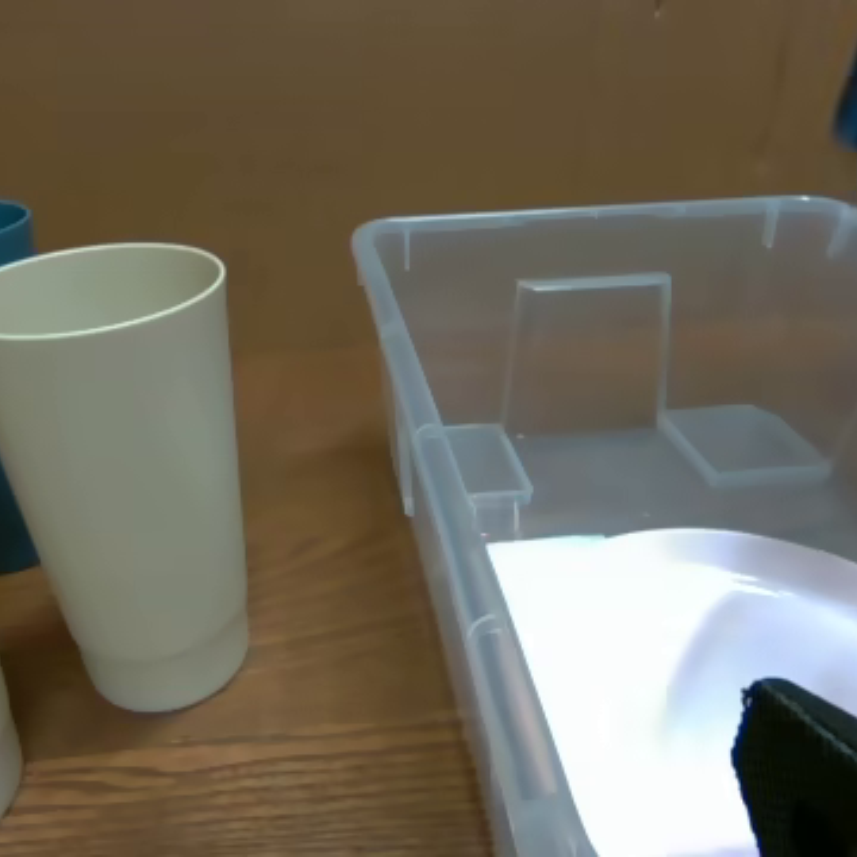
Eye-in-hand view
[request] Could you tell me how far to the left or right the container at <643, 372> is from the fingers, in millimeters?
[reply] 169 mm to the right or so.
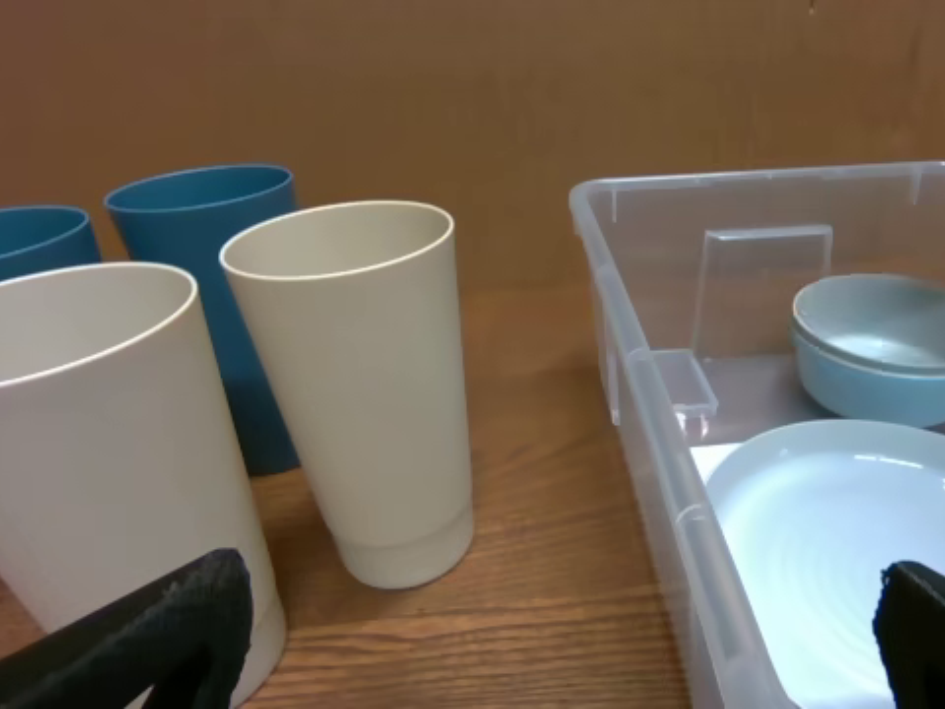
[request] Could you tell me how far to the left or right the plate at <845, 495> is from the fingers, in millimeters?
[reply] 140 mm to the right or so.
